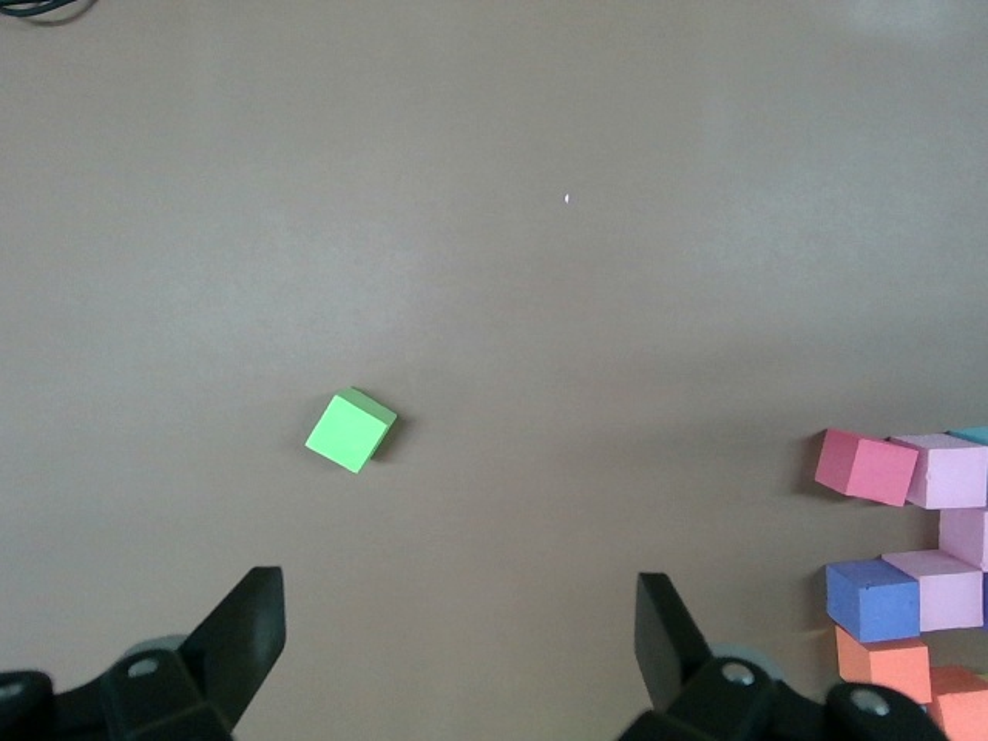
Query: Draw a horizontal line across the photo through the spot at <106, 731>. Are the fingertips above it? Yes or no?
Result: Yes.
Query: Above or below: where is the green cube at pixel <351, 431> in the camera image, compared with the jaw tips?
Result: In the camera image, the green cube at pixel <351, 431> is above the jaw tips.
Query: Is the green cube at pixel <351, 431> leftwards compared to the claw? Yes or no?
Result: yes
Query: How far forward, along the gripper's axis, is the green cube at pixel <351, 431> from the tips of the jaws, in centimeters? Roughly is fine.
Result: Around 42 cm forward.
